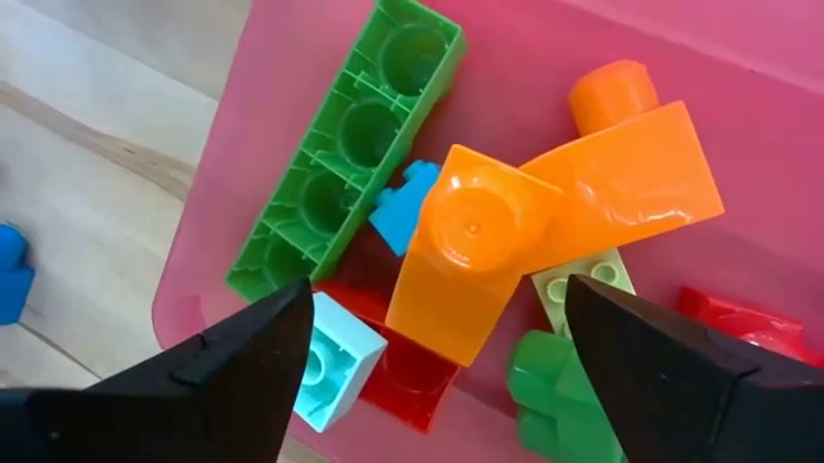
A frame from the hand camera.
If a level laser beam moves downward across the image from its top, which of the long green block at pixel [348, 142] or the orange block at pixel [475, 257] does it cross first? the long green block
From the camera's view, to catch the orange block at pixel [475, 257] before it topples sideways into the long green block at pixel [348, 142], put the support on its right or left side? left
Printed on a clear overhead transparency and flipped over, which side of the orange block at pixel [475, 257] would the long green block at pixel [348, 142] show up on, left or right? right
